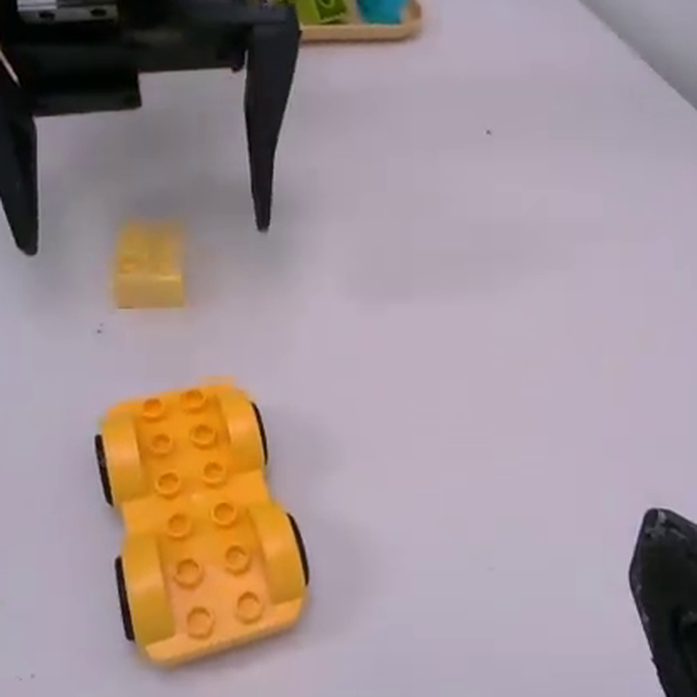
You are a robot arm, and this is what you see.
**Hey, how wide's the block at column 149, row 282?**
Best guess: 3.1cm.

**Does the yellow vehicle measure less than 2cm from side to side? Yes or no?**
No.

**Need to know how long the yellow vehicle is before moving on.**
I'd guess 9.6cm.

**The yellow vehicle at column 213, row 569 and the block at column 149, row 282: distance?**
Looks like 13.8cm.

